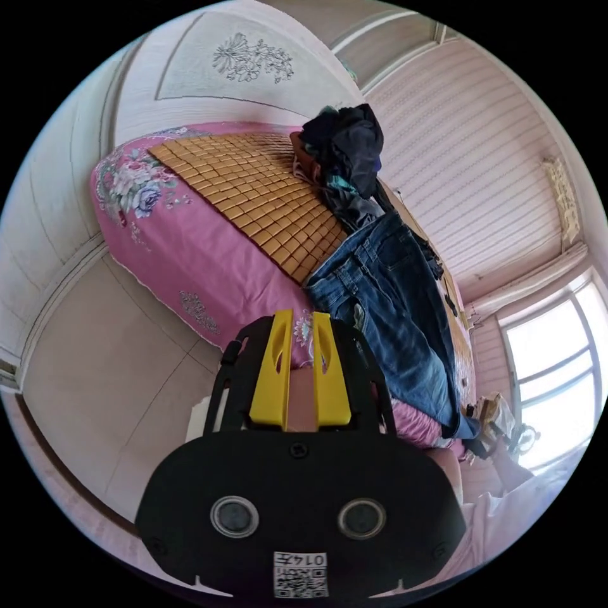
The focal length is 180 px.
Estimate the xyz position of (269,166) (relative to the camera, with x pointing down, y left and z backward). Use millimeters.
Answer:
(-367, 93, -360)

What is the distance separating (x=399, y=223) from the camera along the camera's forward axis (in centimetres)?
36.2

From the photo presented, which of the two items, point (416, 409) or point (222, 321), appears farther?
point (416, 409)

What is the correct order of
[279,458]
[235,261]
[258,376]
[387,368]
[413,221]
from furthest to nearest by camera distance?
[413,221]
[387,368]
[235,261]
[258,376]
[279,458]

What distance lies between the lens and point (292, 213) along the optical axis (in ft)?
1.094

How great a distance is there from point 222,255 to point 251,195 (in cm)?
15.5

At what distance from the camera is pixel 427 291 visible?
392 millimetres

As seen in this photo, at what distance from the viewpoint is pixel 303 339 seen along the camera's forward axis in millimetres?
256

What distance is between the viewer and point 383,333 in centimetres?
32.8

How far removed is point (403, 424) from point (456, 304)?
1362 millimetres

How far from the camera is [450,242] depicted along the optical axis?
1.403 meters

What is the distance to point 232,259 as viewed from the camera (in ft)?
0.754

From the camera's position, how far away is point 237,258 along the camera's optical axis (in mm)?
235

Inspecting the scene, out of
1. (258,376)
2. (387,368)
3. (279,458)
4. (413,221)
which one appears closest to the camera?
(279,458)

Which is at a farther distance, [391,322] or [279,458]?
[391,322]

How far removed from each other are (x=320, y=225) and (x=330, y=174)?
0.529 ft

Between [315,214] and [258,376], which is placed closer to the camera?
[258,376]

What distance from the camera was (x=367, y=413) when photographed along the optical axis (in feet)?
0.201

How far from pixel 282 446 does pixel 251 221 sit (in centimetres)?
30.2

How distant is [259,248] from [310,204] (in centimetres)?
21.7

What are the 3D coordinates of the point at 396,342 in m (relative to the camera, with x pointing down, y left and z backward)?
(0.064, -0.182, -0.329)

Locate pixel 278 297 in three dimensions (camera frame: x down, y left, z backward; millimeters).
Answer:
(-19, 39, -250)

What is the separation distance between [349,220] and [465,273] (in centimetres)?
201.9
